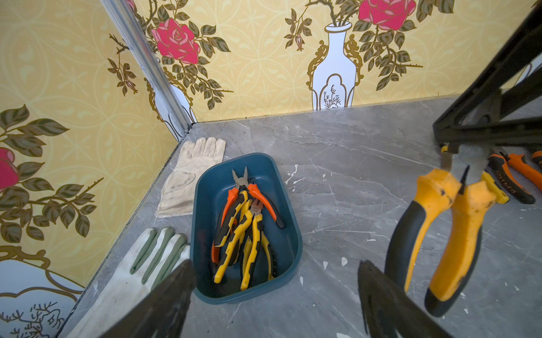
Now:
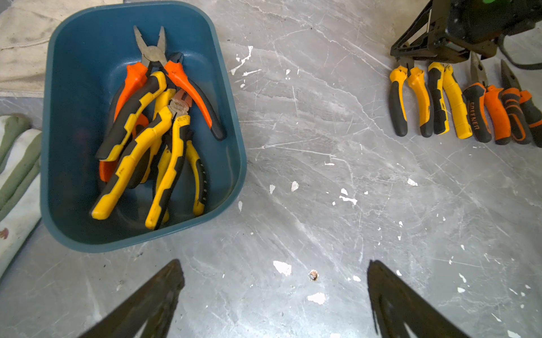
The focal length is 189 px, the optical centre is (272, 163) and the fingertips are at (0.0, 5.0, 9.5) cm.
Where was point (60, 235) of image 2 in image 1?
[197, 292]
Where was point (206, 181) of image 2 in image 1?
[275, 259]
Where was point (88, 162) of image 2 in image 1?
[205, 250]
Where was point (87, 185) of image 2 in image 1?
[205, 265]
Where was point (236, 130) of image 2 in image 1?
[293, 220]
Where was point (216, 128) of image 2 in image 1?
[279, 221]
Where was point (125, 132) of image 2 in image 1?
[228, 228]
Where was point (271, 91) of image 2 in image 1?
[314, 190]
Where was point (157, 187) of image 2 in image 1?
[245, 263]
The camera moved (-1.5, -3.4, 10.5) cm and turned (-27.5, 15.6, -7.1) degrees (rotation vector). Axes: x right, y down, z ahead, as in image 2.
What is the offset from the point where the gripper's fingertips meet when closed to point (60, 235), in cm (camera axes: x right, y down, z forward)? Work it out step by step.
Match in image 1: (197, 292)
Lens distortion: small
With the camera's turn undone = (197, 292) rotated by (27.5, -15.6, 7.1) degrees = (139, 183)
Disparity in x = 139 - 60 = 79 px
Pixels from centre = 139 - 272 = -133 px
Depth = (focal length × move right - pixels from centre × move ahead) / disparity = (189 × (-1.5) - (-133) × 10.5) / 79 = (-283.5 - (-1396.5)) / 79 = 1113 / 79 = 14.1 cm
Right of the camera ≈ -15.9 cm
Down from the camera ≈ 5.1 cm
From the fingertips = (right, down, depth) - fingertips = (-15.9, 5.1, 14.1) - (0.0, 5.0, 9.5) = (-15.9, 0.1, 4.6) cm
Between the fingers? no
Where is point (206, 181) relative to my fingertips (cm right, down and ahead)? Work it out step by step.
Match in image 1: (275, 259)
Lens distortion: small, but non-square pixels can throw off triangulation
Depth ≈ 22.2 cm
Right of the camera = (x - centre x) × depth / focal length = (206 - 272) × 22.2 / 189 = -7.8 cm
Down from the camera = (y - centre y) × depth / focal length = (181 - 163) × 22.2 / 189 = 2.1 cm
From the fingertips = (right, down, depth) - fingertips = (-7.8, 2.1, 22.2) - (0.0, 5.0, 9.5) = (-7.8, -2.9, 12.7) cm
Between the fingers? no
